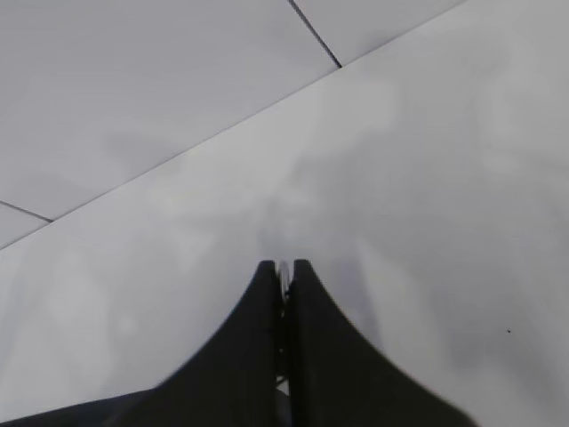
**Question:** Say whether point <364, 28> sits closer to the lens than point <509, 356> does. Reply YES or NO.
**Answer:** NO

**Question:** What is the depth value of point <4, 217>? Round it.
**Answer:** Somewhere near 57 centimeters.

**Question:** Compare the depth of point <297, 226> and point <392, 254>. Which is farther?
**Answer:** I think point <297, 226>.

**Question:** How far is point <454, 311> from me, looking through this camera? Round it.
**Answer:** Somewhere near 26 centimeters.

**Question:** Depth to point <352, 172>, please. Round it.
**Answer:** Approximately 34 centimeters.

